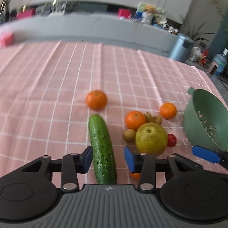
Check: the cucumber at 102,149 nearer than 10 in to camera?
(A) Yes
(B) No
(A) Yes
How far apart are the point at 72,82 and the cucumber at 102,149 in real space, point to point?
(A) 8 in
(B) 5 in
(A) 8 in
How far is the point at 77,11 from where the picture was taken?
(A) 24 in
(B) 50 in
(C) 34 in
(B) 50 in
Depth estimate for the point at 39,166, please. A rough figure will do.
3 in
